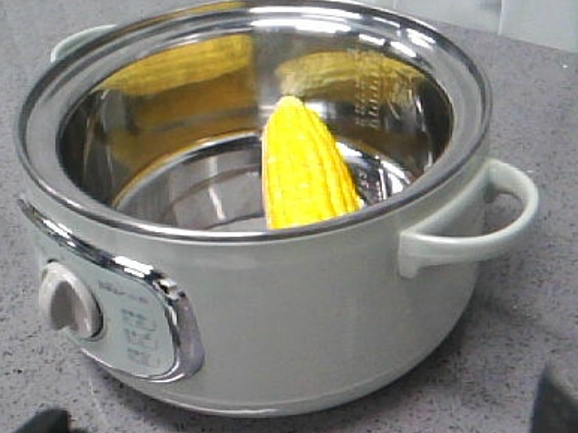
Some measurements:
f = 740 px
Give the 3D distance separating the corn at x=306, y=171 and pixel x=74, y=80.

0.138 m

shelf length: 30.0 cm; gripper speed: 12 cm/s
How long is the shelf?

30.0 cm

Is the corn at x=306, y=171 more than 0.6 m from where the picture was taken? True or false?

false

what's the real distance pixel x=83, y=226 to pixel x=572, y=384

0.265 m

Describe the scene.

A pale grey-green electric cooker with a shiny metal inner pot sits on a speckled grey surface. A yellow ear of corn rests inside the pot, which reflects it. The cooker has side handles and a control panel with a dial on the front.

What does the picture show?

It shows a yellow ear of corn inside the metal pot of a pale electric cooker on a speckled grey surface.

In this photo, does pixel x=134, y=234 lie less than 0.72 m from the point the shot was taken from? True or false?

true

